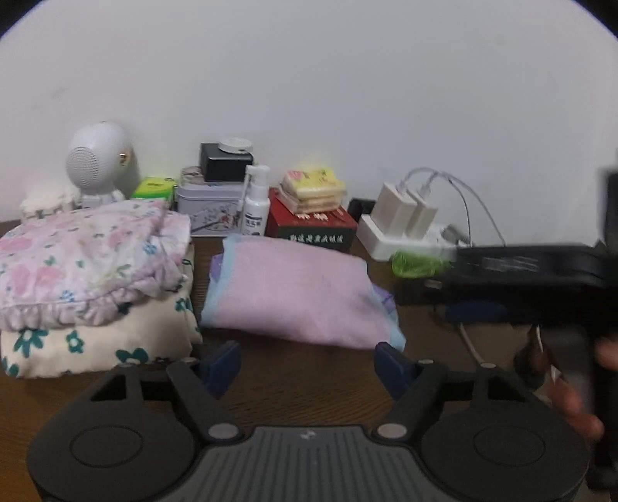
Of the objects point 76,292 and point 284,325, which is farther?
point 284,325

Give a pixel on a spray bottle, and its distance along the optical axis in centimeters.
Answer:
[255,201], 27.9 centimeters

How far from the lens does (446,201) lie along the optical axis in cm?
44.7

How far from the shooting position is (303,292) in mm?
235

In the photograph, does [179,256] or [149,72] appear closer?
[179,256]

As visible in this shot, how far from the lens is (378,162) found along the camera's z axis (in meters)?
0.373

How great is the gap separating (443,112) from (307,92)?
0.657 ft

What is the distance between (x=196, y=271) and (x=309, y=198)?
0.505 feet

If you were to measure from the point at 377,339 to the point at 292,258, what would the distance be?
0.329 feet

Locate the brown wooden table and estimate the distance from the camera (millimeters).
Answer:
(309, 389), 199 millimeters

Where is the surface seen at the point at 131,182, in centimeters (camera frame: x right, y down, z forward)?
(-21.5, -12.3, 29.3)

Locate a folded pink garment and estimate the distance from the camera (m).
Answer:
(301,294), 0.234 m

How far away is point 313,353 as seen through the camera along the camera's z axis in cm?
22.4

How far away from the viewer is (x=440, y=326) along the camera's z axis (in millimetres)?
287

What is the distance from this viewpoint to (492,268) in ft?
0.427

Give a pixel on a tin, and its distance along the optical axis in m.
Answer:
[209, 206], 0.274 m

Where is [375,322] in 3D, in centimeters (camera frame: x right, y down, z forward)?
(5.7, 3.3, 24.2)

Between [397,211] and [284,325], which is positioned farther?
[397,211]

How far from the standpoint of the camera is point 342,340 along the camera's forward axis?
232mm

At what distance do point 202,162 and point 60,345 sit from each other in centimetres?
23.6

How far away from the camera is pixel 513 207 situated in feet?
1.631

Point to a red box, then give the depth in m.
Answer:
[309, 227], 0.306 m
